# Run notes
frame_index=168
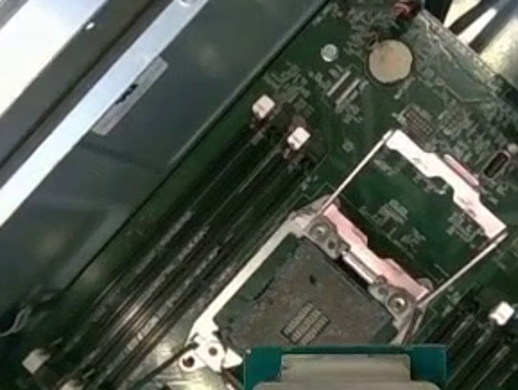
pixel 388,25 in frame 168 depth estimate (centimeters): 32.2
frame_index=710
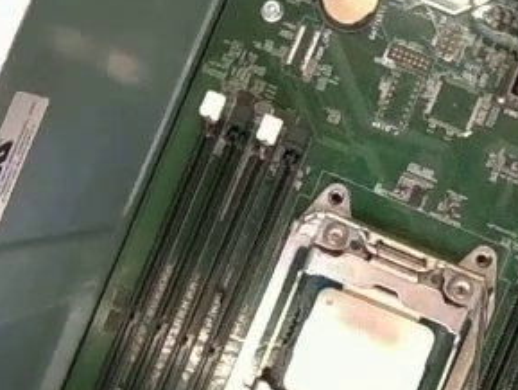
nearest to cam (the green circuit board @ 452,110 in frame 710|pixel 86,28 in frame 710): pixel 86,28 in frame 710
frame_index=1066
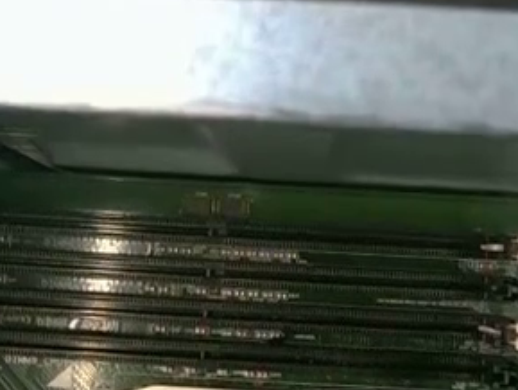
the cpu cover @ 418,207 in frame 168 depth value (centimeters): 31.8
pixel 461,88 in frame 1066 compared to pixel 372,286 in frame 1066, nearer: pixel 461,88 in frame 1066
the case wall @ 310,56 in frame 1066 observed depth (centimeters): 3.7
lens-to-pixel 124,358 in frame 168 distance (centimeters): 32.5
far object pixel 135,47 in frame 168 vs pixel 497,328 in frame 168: pixel 497,328 in frame 168
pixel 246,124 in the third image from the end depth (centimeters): 32.2
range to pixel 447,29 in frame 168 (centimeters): 32.0
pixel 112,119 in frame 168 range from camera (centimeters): 22.3
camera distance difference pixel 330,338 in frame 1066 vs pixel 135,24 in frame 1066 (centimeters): 14.4
